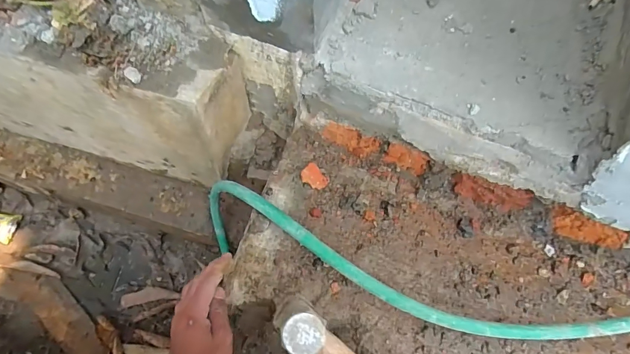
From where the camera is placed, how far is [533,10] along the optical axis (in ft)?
1.786

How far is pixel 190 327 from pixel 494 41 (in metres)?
0.528

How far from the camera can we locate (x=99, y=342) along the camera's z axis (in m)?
0.853

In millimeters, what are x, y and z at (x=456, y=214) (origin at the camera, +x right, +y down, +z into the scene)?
(215, 56, 594)

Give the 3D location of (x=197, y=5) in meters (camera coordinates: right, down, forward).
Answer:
(-0.151, -0.219, 0.500)

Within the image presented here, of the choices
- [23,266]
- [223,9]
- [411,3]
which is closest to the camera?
[223,9]

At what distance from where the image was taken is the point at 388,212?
0.587 meters

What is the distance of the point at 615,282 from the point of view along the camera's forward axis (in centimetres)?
55.9

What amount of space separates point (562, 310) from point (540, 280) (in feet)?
0.154

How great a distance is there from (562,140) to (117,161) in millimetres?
826

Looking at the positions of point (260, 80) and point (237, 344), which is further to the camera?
point (260, 80)

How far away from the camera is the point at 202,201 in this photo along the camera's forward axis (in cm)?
83.6

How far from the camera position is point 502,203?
1.900ft

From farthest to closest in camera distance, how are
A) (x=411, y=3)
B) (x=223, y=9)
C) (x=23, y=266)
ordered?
(x=23, y=266) → (x=411, y=3) → (x=223, y=9)

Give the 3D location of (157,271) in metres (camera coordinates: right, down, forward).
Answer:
(-0.377, 0.227, 0.934)

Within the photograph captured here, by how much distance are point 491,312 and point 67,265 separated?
92.6 centimetres

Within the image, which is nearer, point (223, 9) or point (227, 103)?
point (223, 9)

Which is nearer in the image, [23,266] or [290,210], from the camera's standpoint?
[290,210]

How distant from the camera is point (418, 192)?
600mm

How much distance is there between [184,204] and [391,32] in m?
0.557

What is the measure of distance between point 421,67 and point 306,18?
16.9 cm

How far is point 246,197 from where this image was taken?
576 millimetres

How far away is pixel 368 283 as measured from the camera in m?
0.498
